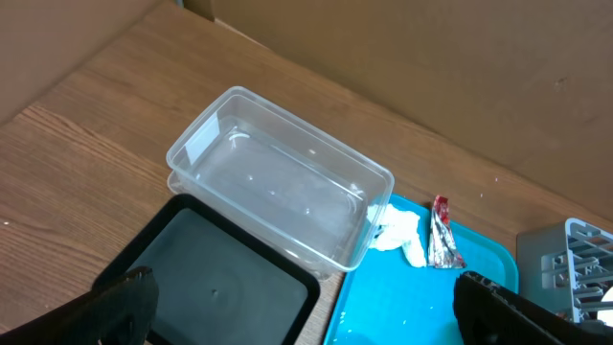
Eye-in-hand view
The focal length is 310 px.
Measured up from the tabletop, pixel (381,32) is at 15.8 cm.
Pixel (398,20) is 19.4 cm above the tabletop.
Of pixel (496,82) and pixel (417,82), pixel (496,82) is higher.
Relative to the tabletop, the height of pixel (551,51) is 26.5 cm.
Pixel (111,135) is 0.0 cm above the tabletop.
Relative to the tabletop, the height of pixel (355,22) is 15.0 cm.
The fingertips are 41.4 cm off the tabletop.
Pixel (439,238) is 2.5 cm above the tabletop.
